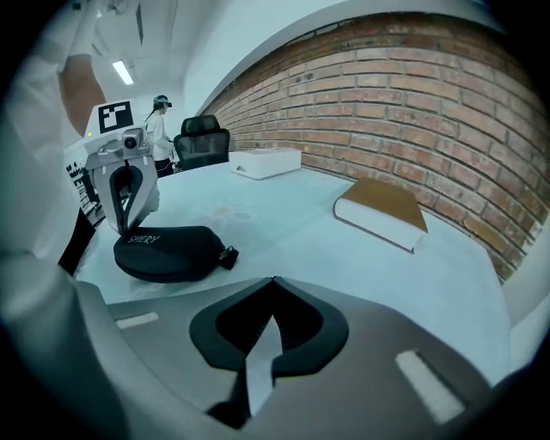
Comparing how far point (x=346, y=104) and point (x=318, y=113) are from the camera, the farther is point (x=318, y=113).
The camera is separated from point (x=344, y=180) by 48cm.
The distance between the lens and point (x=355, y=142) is 41cm.
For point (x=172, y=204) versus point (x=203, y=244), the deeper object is point (x=172, y=204).
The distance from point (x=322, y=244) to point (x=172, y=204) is 39cm.
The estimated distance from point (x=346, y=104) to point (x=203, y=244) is 62cm.
